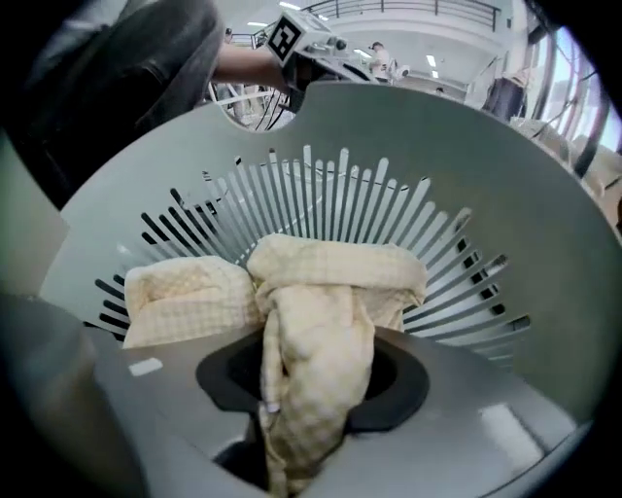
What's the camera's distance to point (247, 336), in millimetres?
Close to 79 mm.
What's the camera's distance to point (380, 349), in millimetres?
Close to 66 mm.
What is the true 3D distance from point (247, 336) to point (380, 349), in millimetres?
Roughly 78 mm.
